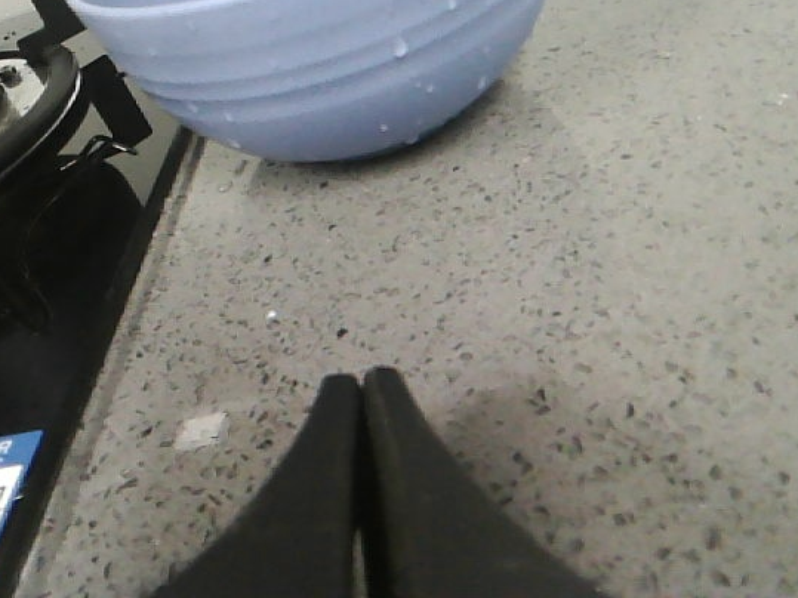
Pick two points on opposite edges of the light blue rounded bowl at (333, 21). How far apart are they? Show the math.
Real size ≈ 11.6 cm
Opposite edges: (85, 24), (533, 24)
Size in pixels = 533 - 85 = 448 px
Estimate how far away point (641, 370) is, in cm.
14.4
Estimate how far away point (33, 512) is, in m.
0.159
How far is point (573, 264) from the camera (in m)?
0.171
